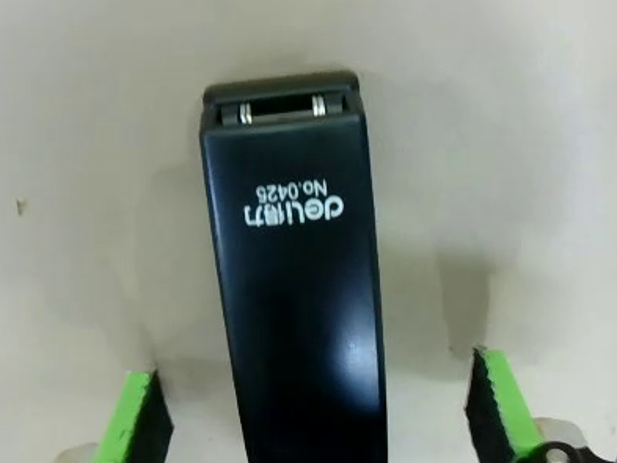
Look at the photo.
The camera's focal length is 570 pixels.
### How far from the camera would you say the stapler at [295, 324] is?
About 4.6 in.

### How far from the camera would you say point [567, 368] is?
About 7.0 in.

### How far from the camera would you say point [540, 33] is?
About 5.5 in.

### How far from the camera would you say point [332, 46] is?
About 5.1 in.

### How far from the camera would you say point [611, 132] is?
About 6.1 in.

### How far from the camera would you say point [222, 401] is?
About 6.0 in.

